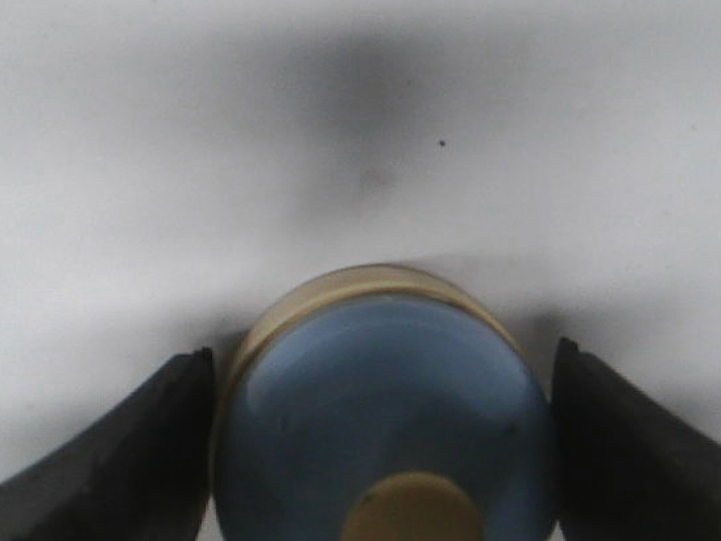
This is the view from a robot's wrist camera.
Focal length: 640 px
(1) Identify whichever of point (454, 474) and point (29, 58) lies farther from the camera.
Solution: Farther: point (29, 58)
(2) Find the distance between point (517, 215) and the camera.
Solution: The depth is 13.0 centimeters.
(3) what depth is point (206, 114) at
Solution: Its depth is about 12.4 centimeters.
